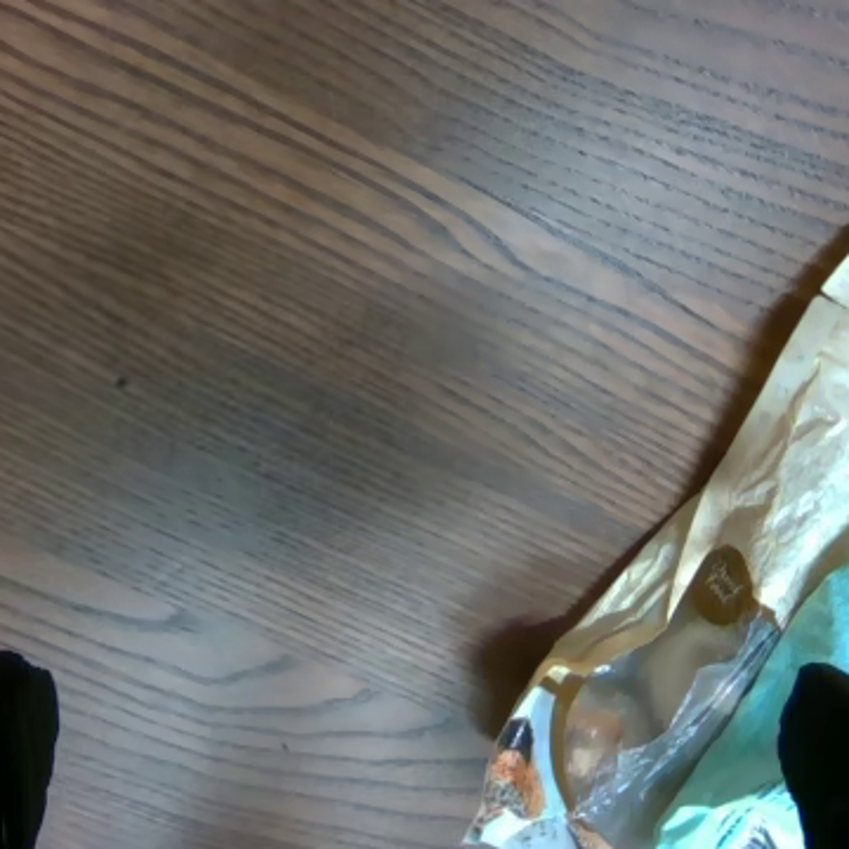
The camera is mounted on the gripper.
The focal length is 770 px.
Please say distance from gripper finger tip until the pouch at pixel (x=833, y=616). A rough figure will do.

roughly 0.16 meters

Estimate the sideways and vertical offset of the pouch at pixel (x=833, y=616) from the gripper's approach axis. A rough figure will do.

0.11 meters right / 0.06 meters down

